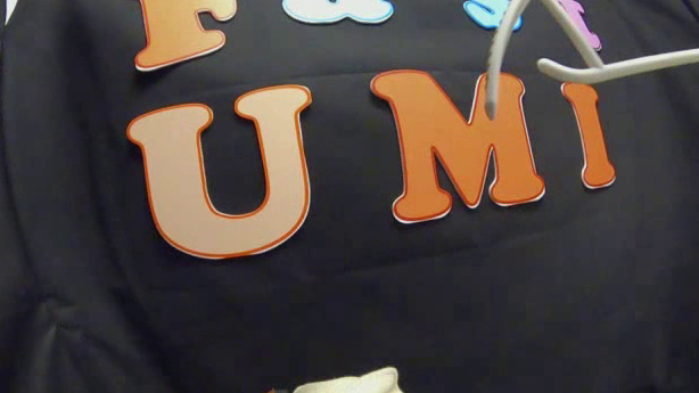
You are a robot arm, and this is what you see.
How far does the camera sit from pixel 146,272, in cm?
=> 58.0 centimeters
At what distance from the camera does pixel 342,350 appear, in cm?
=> 60.2 centimeters
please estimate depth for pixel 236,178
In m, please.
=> 0.603 meters
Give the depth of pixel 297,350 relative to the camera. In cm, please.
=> 59.4 centimeters
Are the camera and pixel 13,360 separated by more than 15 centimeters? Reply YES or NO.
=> YES
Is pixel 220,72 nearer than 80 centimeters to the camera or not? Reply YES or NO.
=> YES
